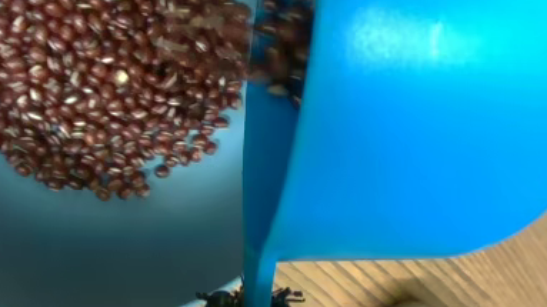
Do you think the spot at (54,43) or the spot at (327,304) is closer to the camera?

the spot at (54,43)

Depth of the spot at (89,266) from the viewer in inches?

7.2 inches

The spot at (6,97) — depth in inches?

7.2 inches

How far does the camera sit from the spot at (152,109) in inches?

7.9 inches

what is distance of the spot at (110,183) to the camera
(in inches)

8.2 inches

I want to know how far the spot at (134,169) is from the camera. (in inches)

8.3 inches

How far does the spot at (54,43) sit from the spot at (152,109) in inches?

1.8 inches

